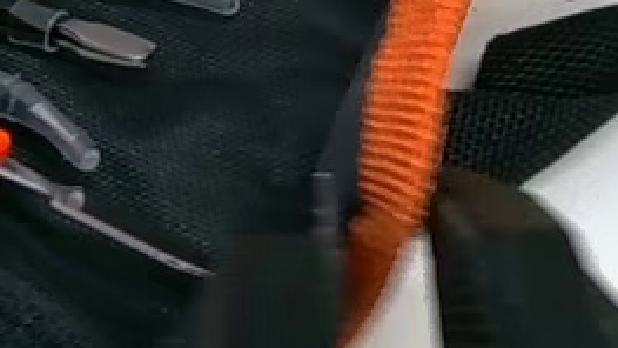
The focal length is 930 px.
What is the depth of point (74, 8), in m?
0.147
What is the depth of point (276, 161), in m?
0.132
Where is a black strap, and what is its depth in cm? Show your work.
Position in the image: (560, 76)
Opposite edges: (508, 33), (587, 136)
Apparent size = sqrt((587 - 508)^2 + (136 - 33)^2) = 130 px
Real size ≈ 1.9 cm
Depth = focal length * real size / apparent size = 930 * 1.9 / 130 = 13.6 cm
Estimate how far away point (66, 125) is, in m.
0.135
